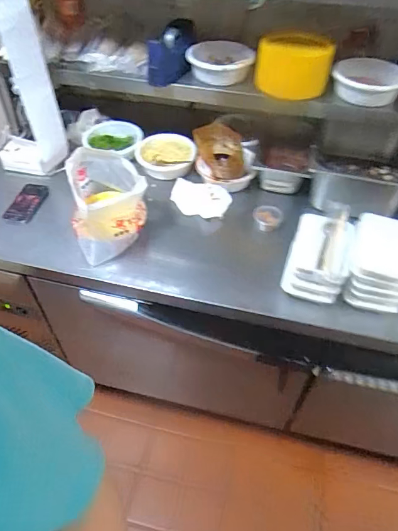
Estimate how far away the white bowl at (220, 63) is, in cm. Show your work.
Endpoints: (185, 56), (255, 56)
Real size ~ 18.6 cm
Size in the image = 255 - 185 = 70 px
Focal length ~ 410 px
Distance from the camera = focal length * real size / size in the image = 410 * 18.6 / 70 = 108.9 cm
